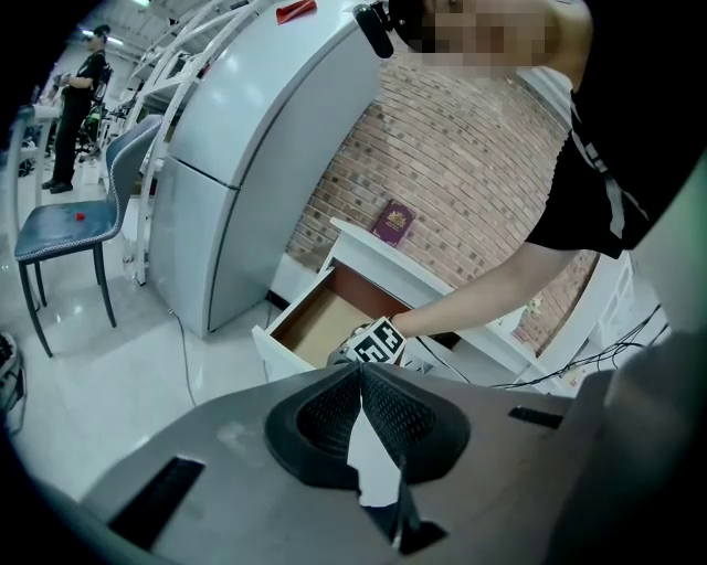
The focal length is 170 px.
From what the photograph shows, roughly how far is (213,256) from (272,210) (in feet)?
0.967

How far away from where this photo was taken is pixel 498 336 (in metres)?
0.361

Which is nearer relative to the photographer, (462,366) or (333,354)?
(333,354)

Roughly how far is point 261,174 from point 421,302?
619 millimetres

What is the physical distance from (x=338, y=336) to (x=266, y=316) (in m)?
0.695

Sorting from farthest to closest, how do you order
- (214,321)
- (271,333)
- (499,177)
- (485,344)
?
1. (499,177)
2. (214,321)
3. (485,344)
4. (271,333)

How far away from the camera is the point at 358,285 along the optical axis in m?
0.492

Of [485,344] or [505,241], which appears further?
[505,241]

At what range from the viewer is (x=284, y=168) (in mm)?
517

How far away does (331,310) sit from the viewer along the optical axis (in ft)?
1.629

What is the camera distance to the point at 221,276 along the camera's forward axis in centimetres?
54.3

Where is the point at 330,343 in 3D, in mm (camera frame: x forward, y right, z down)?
(432, -71, 165)

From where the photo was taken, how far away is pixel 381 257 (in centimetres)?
38.8

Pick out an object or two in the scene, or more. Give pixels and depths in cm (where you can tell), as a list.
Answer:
- blue chair [66,220]
- grey fridge [243,145]: 32.2 cm
- brick wall [465,166]: 72.9 cm

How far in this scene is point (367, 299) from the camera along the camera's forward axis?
508 mm

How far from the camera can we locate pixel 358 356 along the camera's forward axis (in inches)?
11.49

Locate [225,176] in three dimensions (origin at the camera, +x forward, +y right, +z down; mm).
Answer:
(349, -366, -298)

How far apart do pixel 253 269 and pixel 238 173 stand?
1.576 feet
